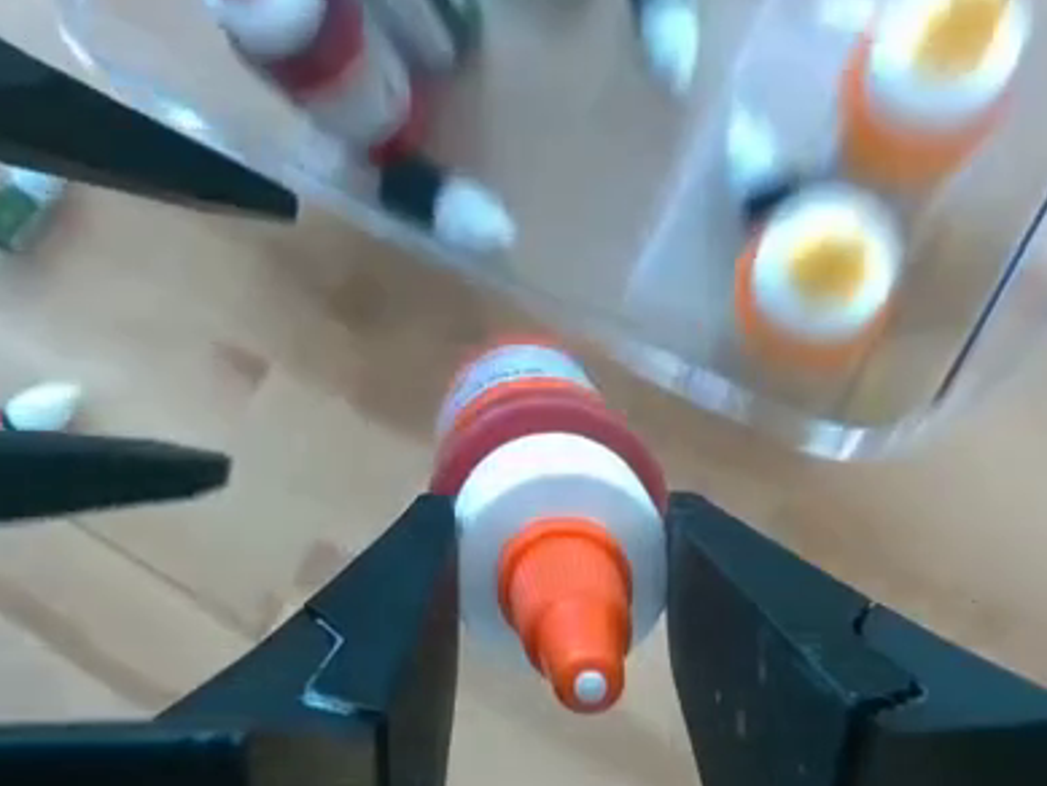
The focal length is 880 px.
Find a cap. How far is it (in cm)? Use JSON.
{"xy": [566, 569], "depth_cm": 9.8}
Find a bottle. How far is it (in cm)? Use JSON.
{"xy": [302, 36], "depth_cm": 22.2}
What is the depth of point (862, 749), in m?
0.060
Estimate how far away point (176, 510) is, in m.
0.312
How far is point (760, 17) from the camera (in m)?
0.278
